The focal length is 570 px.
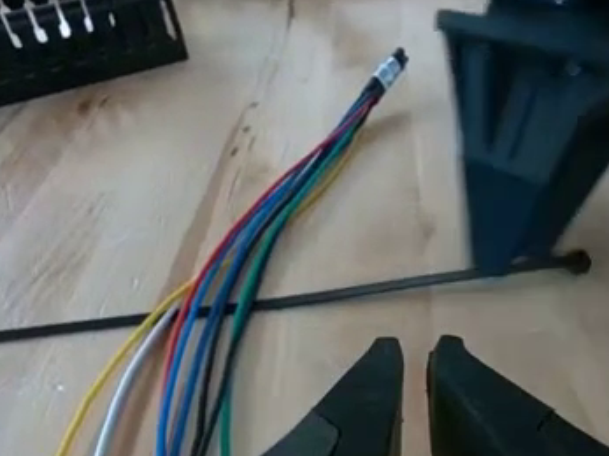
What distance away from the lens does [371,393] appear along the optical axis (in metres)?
0.078

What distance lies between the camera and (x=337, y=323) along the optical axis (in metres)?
0.195

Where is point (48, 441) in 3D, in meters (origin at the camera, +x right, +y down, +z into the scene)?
(-0.076, 0.064, 0.173)

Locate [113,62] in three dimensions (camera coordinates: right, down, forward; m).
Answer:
(-0.114, -0.099, 0.361)

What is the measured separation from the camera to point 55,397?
0.608ft

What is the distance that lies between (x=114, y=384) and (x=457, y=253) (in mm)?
131

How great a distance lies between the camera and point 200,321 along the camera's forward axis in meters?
0.203

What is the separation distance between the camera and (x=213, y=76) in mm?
358

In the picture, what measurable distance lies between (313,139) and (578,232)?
0.135 m

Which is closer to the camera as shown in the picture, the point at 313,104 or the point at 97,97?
the point at 313,104

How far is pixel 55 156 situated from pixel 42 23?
0.087 meters

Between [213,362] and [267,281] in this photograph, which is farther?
[267,281]

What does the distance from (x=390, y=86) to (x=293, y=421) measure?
21.5cm

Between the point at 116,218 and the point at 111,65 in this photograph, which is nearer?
the point at 116,218

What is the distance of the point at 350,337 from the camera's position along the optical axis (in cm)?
19.1

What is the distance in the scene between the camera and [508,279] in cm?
20.3

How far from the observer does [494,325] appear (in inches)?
7.37
